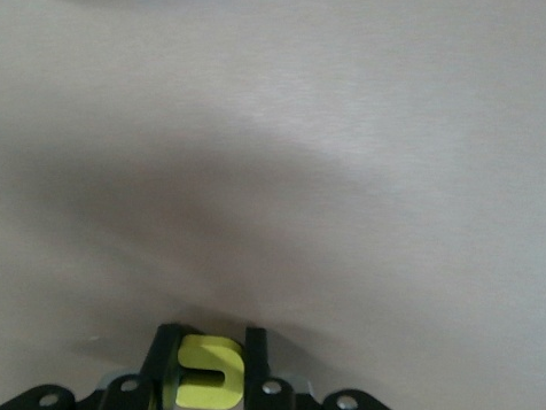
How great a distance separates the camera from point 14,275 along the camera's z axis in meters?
0.153

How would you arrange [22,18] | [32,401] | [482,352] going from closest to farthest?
1. [32,401]
2. [22,18]
3. [482,352]

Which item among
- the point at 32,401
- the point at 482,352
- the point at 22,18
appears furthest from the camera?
the point at 482,352

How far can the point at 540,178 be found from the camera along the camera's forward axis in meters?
0.160

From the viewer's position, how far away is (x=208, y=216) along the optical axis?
0.155 metres

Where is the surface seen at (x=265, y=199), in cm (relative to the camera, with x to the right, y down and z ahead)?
(-0.3, -0.2, 15.5)

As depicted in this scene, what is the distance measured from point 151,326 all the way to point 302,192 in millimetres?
72

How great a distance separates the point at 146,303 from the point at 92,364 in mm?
31

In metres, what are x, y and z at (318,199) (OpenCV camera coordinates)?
(0.016, -0.002, 0.157)

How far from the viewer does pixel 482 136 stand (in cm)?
15.7

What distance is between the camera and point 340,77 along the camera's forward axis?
15.2cm

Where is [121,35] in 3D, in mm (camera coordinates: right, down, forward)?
(-52, -58, 145)

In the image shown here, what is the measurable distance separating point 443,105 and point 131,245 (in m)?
0.119

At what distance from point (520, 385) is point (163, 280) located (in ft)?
0.445

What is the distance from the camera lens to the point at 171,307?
15.8 centimetres

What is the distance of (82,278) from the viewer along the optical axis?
0.507 feet

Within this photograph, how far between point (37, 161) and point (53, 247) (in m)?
0.031

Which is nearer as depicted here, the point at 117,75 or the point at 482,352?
the point at 117,75

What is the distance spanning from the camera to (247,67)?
0.149 meters

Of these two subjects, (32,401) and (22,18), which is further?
(22,18)

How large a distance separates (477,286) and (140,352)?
0.405 feet

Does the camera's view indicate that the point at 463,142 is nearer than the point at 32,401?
No

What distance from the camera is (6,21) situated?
14.2 cm
